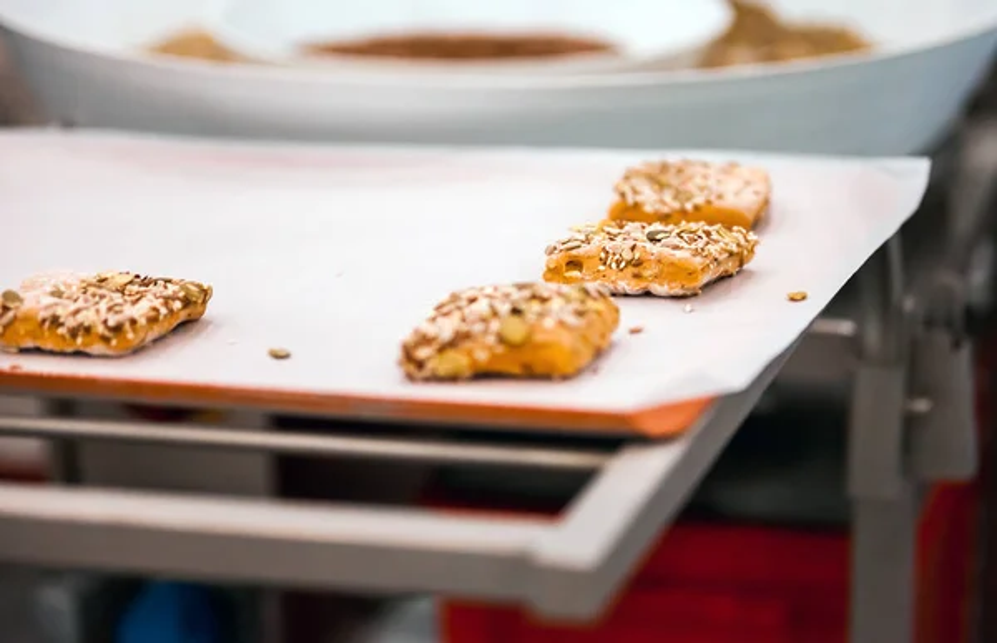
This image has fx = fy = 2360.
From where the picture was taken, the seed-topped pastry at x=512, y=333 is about 102 centimetres away.
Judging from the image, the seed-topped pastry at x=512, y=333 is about 10 centimetres long.
